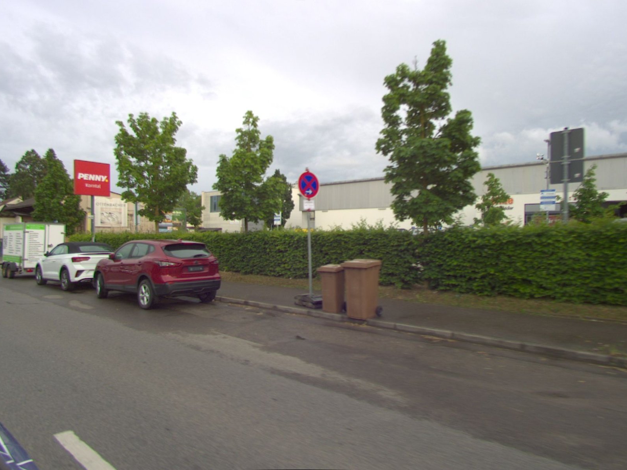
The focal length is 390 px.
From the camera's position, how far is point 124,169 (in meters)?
18.0

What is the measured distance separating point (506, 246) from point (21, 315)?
33.4 feet

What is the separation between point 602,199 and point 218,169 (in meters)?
20.3

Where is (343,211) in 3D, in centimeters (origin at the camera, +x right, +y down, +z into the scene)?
(410, -318, 5401)

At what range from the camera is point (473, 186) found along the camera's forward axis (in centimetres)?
974

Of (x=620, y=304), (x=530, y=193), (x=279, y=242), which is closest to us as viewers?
(x=620, y=304)

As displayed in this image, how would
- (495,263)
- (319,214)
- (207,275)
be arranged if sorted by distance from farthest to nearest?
(319,214) → (207,275) → (495,263)

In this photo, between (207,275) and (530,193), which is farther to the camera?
(530,193)

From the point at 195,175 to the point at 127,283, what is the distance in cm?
1161

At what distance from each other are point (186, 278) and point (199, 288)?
0.45 metres

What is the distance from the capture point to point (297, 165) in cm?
857

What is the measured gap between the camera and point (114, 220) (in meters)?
43.7

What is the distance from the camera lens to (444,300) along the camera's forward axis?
879 cm

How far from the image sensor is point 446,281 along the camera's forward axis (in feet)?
30.8

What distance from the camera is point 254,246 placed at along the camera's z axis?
13504 millimetres

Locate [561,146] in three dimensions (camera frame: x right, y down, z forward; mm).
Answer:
(5101, -1778, 8181)

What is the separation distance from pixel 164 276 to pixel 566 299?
27.2 feet

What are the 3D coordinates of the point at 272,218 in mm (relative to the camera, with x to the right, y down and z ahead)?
(-1503, -582, 14216)

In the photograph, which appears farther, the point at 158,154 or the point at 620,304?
the point at 158,154

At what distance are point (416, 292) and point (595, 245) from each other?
12.4 ft

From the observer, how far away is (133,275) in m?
9.19

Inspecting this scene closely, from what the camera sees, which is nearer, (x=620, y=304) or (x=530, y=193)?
(x=620, y=304)

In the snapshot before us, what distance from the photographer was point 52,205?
31.4 m
